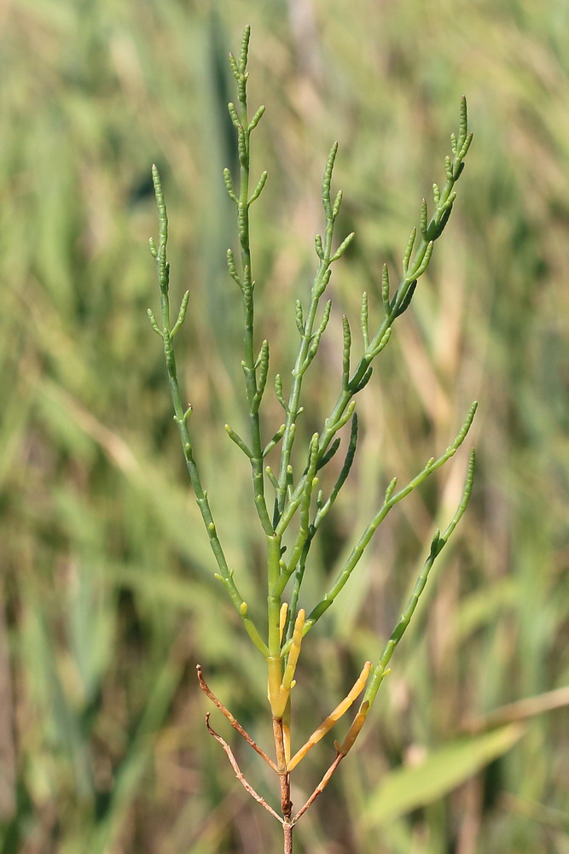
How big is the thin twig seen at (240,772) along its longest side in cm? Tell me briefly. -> It comes to about 3.6 cm.
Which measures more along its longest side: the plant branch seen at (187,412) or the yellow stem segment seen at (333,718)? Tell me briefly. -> The plant branch, I'd say.
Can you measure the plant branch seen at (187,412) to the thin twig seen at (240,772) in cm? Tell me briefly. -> Around 10.3 cm, point to point.
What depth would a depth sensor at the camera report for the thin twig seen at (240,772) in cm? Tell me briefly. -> 42.1 cm.
